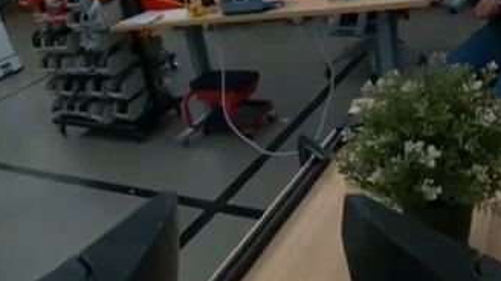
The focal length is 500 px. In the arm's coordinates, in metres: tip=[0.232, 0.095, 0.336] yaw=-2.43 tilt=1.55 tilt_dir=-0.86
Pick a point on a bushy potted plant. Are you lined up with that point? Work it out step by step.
Bushy potted plant: pixel (433, 153)
Where the gripper would land, going straight down: below the image
Gap right in the image ≈ 0.163 m
Gap up in the image ≈ 0.331 m
Image right, in the arm's axes = (cos(yaw), sin(yaw)) = (cos(-2.43), sin(-2.43)) = (-0.757, -0.653)
Image up, in the arm's axes = (-sin(yaw), cos(yaw)) = (0.653, -0.757)
Move = gap right * image right + gap up * image up = 0.163 * (-0.757, -0.653) + 0.331 * (0.653, -0.757) = (0.093, -0.357) m
New position = tip + move = (0.232, 0.095) + (0.093, -0.357) = (0.325, -0.262) m
Distance to move = sqrt(0.093^2 + (-0.357)^2) = 0.369 m
Lined up (within 0.02 m)? 0.369 >= 0.02, so no
